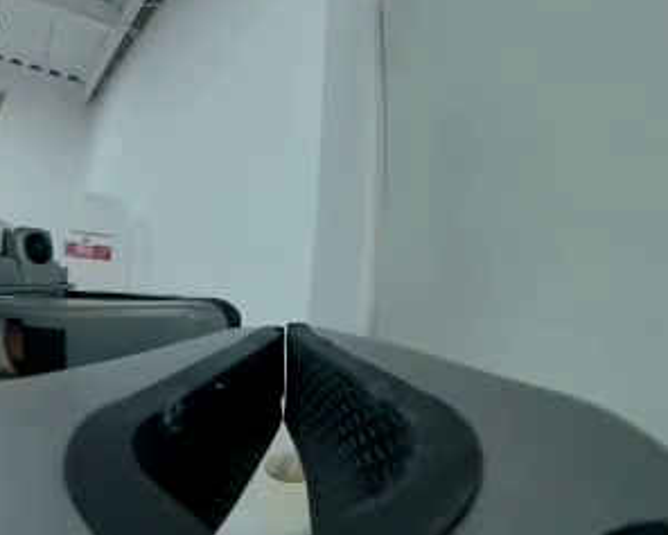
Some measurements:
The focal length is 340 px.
- Which is closer to where the photo was taken from, pixel (581,5) or pixel (197,100)?
- Pixel (581,5)
- How far is pixel (19,202) from where the picture was taken?
- Approx. 268.3 centimetres
- quick q: pixel (335,134) farther from cam than pixel (95,68)?
- No
- Tell me the distance between the camera and pixel (522,204).
- Approx. 49.4 centimetres
- distance from camera to pixel (346,292)?
- Approx. 64.0 centimetres
- how far apart pixel (581,5) and pixel (197,100)
- Approx. 102.6 centimetres
